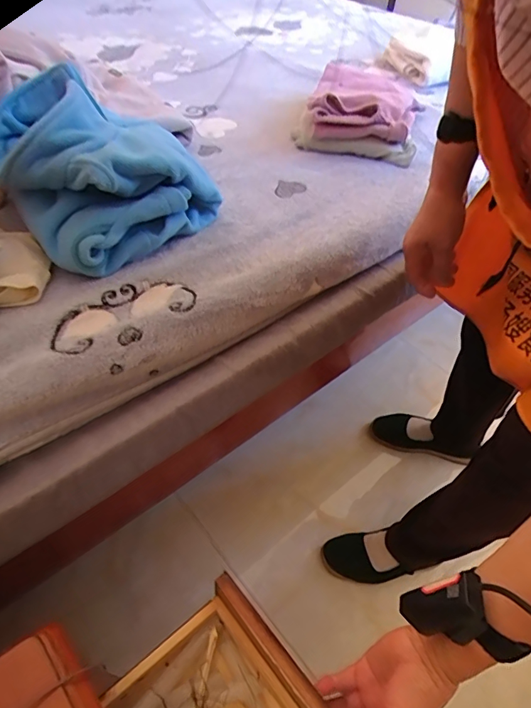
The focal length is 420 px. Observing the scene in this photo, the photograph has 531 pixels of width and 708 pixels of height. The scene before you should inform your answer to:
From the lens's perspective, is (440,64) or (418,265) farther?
(440,64)

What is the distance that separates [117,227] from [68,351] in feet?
0.555

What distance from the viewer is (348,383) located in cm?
113.7

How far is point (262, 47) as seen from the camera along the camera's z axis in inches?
49.61

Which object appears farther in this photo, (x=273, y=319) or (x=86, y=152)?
(x=273, y=319)

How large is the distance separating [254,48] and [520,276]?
1.068 meters

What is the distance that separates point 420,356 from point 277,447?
0.506 m

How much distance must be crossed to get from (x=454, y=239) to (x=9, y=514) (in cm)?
58.8

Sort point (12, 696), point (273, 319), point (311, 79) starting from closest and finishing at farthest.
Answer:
point (12, 696), point (273, 319), point (311, 79)

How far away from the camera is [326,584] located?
32.36 inches

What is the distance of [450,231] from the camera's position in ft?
1.802

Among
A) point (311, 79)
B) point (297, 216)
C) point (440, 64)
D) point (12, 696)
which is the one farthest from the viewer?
point (311, 79)

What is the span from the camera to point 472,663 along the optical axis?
0.350 meters

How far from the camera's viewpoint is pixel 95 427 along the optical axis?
44.9cm

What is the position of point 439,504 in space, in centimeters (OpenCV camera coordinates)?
(29.7, 25.9, 71.4)

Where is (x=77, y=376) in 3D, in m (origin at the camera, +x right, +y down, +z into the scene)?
(-0.186, 0.024, 0.412)

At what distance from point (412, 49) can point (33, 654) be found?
4.425 ft

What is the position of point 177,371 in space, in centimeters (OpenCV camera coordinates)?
(-10.4, 2.2, 49.3)

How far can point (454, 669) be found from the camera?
13.86 inches

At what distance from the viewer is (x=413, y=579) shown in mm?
840

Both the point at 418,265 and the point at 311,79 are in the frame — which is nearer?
the point at 418,265

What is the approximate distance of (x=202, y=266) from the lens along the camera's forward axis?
552 mm

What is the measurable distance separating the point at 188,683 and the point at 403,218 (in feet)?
2.230
